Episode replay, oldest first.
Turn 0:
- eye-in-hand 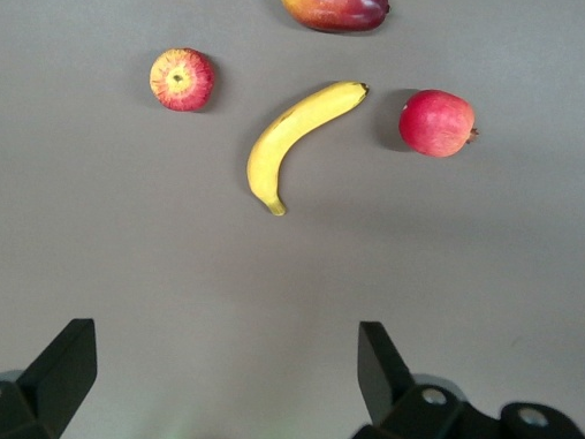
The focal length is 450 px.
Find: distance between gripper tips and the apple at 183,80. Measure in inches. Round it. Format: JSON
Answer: {"result_in": 15}
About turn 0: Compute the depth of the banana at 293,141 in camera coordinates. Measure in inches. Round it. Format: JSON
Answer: {"result_in": 21}
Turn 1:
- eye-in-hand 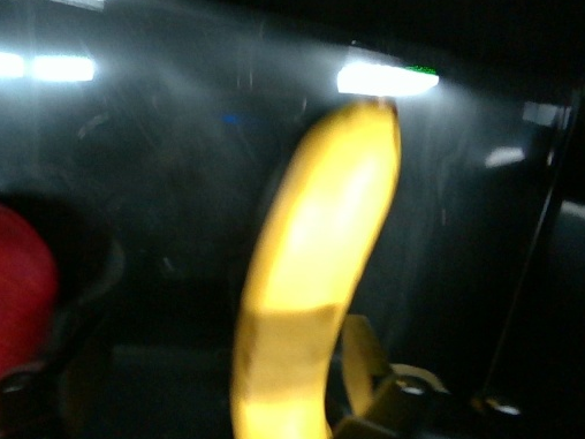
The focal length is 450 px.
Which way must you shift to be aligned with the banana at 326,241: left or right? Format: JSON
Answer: {"result": "right"}
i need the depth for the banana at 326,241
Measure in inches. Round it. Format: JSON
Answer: {"result_in": 6}
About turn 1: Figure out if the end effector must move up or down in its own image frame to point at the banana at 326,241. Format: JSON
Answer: {"result": "up"}
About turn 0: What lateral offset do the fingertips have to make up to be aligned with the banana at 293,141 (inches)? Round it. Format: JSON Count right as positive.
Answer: {"right_in": 2}
